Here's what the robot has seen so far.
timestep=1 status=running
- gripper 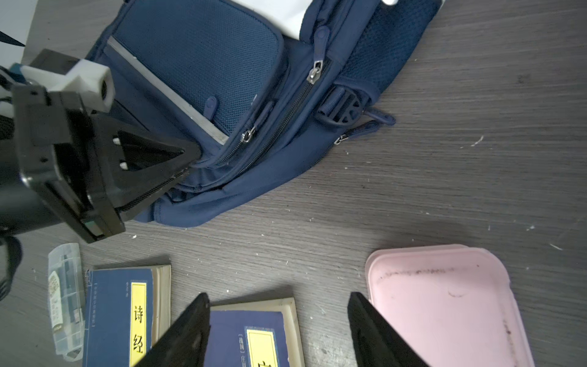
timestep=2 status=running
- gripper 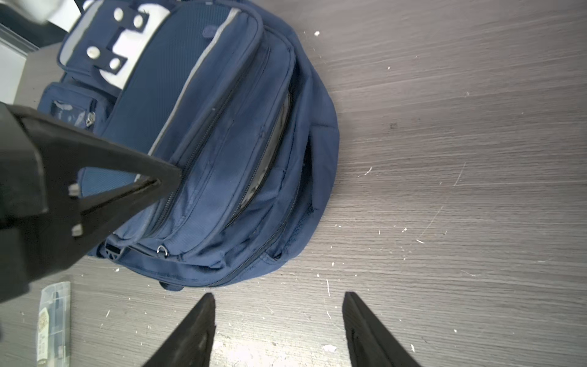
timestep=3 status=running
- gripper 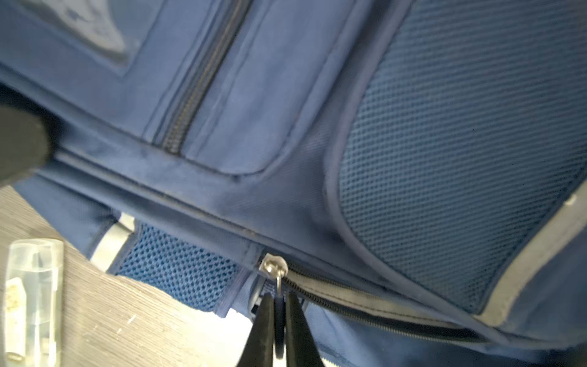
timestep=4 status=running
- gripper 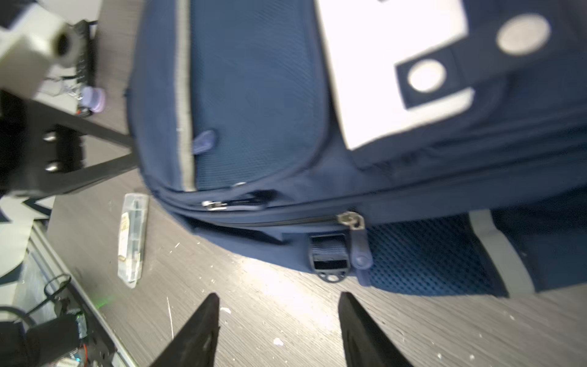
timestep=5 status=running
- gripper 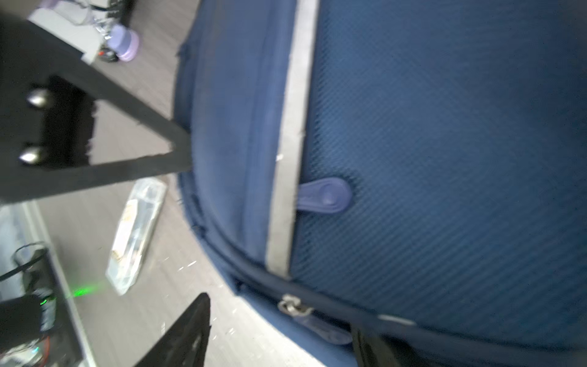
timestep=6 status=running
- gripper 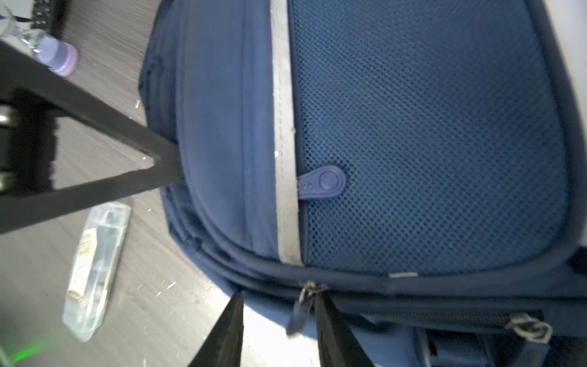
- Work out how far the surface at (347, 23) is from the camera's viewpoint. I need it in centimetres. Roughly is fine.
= 10
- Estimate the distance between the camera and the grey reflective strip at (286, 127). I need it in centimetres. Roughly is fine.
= 9
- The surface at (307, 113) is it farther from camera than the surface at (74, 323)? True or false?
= false
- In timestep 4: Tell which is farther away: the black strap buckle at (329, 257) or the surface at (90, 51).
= surface at (90, 51)
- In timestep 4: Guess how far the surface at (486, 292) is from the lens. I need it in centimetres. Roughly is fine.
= 11
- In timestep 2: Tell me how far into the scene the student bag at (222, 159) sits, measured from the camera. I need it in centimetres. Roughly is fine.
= 17
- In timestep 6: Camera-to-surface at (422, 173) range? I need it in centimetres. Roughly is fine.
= 8
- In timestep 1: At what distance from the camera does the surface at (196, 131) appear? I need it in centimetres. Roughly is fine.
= 18
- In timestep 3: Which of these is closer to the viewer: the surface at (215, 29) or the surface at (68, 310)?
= surface at (215, 29)
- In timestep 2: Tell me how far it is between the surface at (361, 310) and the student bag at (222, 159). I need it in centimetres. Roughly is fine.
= 13
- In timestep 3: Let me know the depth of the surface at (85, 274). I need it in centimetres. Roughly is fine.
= 20
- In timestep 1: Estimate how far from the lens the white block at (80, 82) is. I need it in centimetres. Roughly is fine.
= 16
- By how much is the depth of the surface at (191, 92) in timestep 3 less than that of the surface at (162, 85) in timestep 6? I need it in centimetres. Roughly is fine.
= 5
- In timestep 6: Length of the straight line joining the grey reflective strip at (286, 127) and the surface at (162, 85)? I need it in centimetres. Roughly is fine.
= 8
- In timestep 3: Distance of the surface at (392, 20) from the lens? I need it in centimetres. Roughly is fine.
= 6
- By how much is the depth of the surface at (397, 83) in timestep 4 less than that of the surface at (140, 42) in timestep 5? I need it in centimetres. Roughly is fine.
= 22
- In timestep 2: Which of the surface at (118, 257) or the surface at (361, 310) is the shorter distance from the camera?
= surface at (361, 310)
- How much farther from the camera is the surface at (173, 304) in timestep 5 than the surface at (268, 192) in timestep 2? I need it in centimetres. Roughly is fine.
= 5
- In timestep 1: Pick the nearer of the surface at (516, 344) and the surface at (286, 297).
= surface at (516, 344)
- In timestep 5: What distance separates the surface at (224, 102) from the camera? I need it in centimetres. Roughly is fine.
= 10
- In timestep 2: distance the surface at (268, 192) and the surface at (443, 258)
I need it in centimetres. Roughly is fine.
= 19
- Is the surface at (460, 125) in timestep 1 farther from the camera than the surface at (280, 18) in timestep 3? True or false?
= true
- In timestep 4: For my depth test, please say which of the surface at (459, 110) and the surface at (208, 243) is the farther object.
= surface at (208, 243)
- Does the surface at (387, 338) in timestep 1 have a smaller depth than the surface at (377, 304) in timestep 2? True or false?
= true
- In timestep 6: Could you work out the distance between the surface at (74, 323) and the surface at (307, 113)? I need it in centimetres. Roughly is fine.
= 31
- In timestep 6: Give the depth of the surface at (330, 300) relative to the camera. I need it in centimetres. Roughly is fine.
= 8
